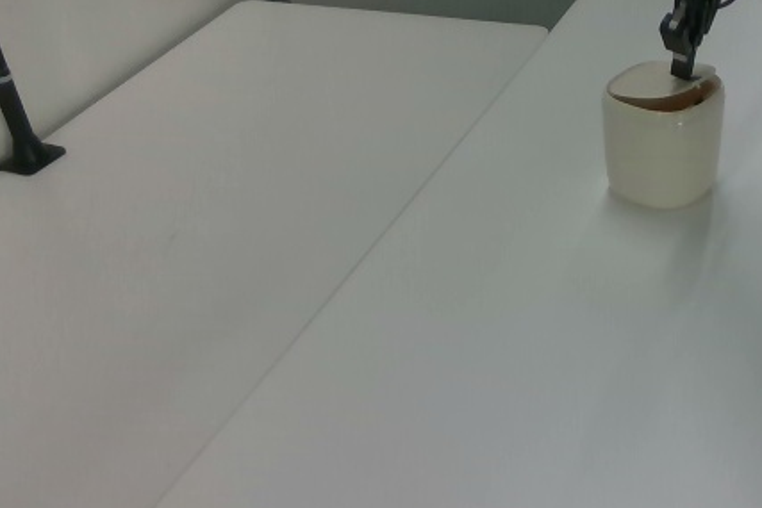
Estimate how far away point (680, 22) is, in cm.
115.8
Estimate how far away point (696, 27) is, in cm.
118.7
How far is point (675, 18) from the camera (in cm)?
115.4
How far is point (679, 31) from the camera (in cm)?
114.9
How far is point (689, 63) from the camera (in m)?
1.23
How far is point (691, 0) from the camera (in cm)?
114.7
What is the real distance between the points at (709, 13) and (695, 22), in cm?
2.6
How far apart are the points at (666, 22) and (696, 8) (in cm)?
4.0
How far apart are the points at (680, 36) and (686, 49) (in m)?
0.04
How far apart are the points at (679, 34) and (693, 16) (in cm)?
3.4
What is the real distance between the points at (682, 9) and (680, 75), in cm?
10.2
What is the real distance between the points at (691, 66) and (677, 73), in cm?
1.9
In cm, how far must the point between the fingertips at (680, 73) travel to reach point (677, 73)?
1.5
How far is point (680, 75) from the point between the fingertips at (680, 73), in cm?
1.5
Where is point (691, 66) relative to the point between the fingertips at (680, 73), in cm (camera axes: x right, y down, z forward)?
1.1, -0.6, -1.0
